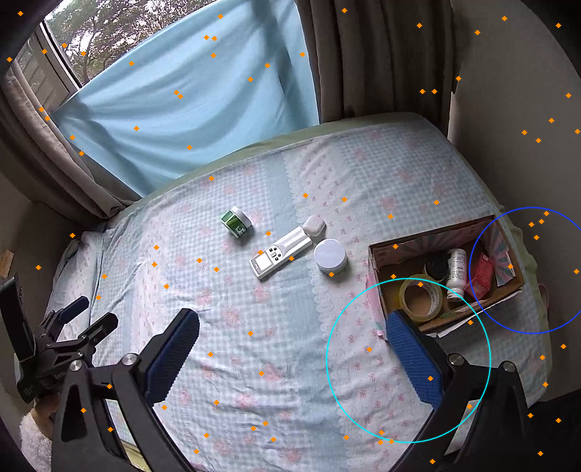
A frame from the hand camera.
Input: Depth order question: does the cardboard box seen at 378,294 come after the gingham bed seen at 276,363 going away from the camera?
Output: no
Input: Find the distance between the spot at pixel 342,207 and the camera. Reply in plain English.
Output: The range from the camera to the spot at pixel 342,207 is 55.4 centimeters.
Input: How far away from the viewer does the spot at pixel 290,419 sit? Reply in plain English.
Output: The distance from the camera to the spot at pixel 290,419 is 35.6 centimeters.
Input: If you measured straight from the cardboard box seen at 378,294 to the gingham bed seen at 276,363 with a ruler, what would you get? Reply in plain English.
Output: The cardboard box seen at 378,294 and the gingham bed seen at 276,363 are 25.4 centimeters apart.
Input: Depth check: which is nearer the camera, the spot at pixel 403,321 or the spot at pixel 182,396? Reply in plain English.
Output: Depth-wise, of the spot at pixel 403,321 and the spot at pixel 182,396, the nearer is the spot at pixel 403,321.
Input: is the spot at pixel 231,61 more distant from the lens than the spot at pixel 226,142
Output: no
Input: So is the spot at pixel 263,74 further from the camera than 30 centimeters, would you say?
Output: yes
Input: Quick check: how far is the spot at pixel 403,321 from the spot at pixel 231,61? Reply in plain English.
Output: The vector from the spot at pixel 403,321 to the spot at pixel 231,61 has a length of 99.3 centimeters.
